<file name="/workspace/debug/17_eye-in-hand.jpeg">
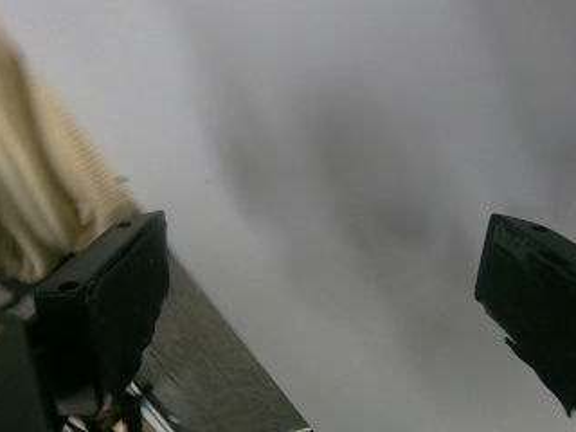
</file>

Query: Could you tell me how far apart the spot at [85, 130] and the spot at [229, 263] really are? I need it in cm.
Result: 6.6 cm
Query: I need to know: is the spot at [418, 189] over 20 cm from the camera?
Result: no
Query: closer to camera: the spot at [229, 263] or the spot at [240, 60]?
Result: the spot at [240, 60]
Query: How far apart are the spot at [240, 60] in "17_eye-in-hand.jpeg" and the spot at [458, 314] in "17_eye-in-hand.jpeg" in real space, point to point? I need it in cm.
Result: 10.6 cm
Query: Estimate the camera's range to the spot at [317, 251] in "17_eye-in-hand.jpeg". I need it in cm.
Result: 13.1 cm
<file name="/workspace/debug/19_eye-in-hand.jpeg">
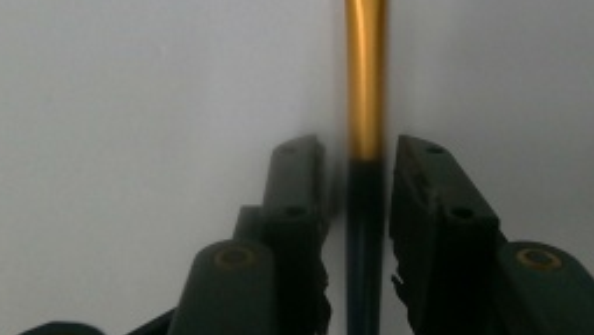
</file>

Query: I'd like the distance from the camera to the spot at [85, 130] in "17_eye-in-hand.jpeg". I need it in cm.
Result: 12.9 cm
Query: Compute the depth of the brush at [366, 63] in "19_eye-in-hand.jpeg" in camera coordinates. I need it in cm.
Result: 10.1 cm
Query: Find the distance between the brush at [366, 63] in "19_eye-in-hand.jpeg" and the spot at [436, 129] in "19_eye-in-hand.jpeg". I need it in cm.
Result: 2.1 cm
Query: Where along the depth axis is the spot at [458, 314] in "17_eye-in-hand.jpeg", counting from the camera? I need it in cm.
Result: 13.1 cm
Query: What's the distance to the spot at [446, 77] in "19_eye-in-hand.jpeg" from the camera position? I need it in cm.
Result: 10.5 cm
